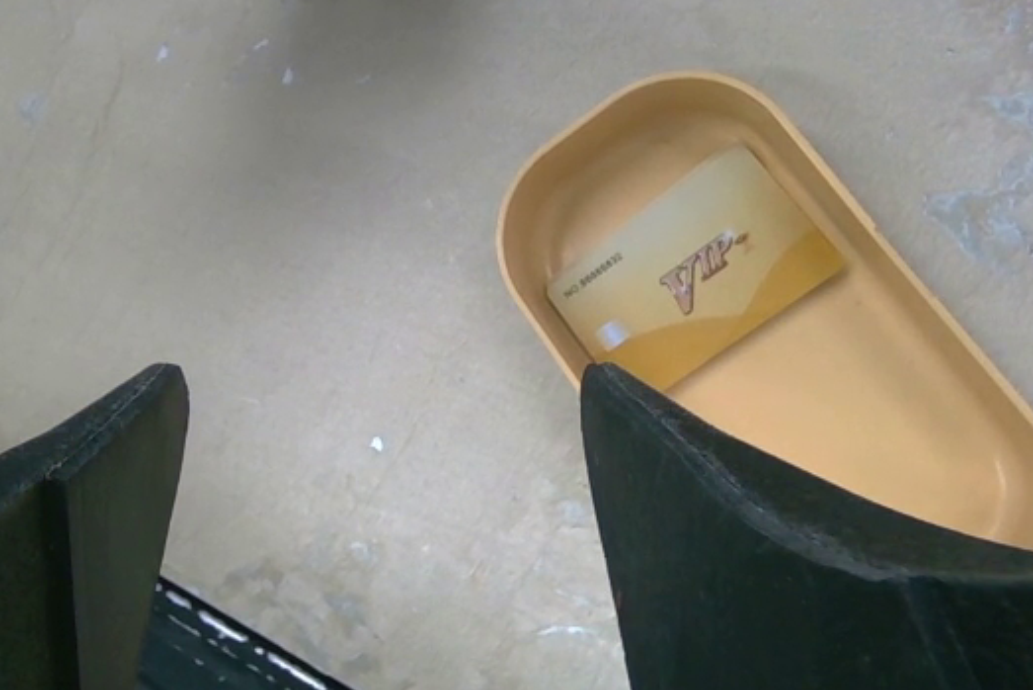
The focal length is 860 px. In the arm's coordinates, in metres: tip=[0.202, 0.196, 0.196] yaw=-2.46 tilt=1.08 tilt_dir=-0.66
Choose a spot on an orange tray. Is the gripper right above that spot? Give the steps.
Orange tray: pixel (901, 418)
Going straight down, the gripper lands at: (584, 394)
Error right in the image ≈ 0.103 m
Error up in the image ≈ -0.008 m
Image right, in the arm's axes = (cos(yaw), sin(yaw)) = (cos(-2.46), sin(-2.46)) = (-0.777, -0.630)
Image up, in the arm's axes = (-sin(yaw), cos(yaw)) = (0.630, -0.777)
Move = error right · image right + error up · image up = 0.103 · (-0.777, -0.630) + (-0.008) · (0.630, -0.777) = (-0.085, -0.059) m
Target = tip + move = (0.202, 0.196) + (-0.085, -0.059) = (0.117, 0.137) m
Length of the move = √((-0.085)² + (-0.059)²) = 0.103 m
Lined up (within 0.02 m)? 0.103 ≥ 0.02, so no
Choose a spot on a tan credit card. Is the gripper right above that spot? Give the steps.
Tan credit card: pixel (721, 254)
Going straight down, the gripper lands at: (584, 394)
Error right in the image ≈ 0.050 m
Error up in the image ≈ 0.048 m
Image right, in the arm's axes = (cos(yaw), sin(yaw)) = (cos(-2.46), sin(-2.46)) = (-0.777, -0.630)
Image up, in the arm's axes = (-sin(yaw), cos(yaw)) = (0.630, -0.777)
Move = error right · image right + error up · image up = 0.050 · (-0.777, -0.630) + 0.048 · (0.630, -0.777) = (-0.009, -0.069) m
Target = tip + move = (0.202, 0.196) + (-0.009, -0.069) = (0.193, 0.127) m
Length of the move = √((-0.009)² + (-0.069)²) = 0.070 m
Lined up (within 0.02 m)? 0.070 ≥ 0.02, so no
